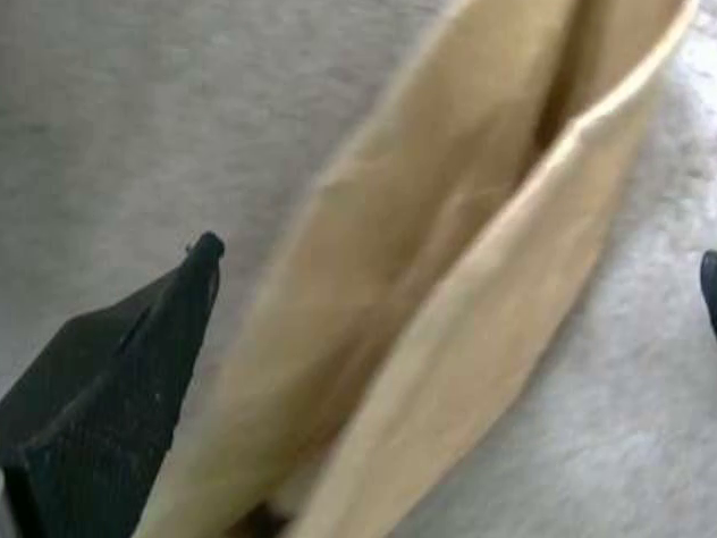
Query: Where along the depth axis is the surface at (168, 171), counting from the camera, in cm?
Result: Approximately 22.5 centimetres.
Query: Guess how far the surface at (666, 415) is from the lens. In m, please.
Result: Looks like 0.160 metres.
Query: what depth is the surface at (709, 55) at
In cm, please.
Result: Around 17.2 centimetres.
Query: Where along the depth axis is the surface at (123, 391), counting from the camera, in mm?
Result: It's 91 millimetres away.
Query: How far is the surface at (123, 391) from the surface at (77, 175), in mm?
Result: Around 169 millimetres.
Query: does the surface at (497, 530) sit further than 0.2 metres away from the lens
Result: no
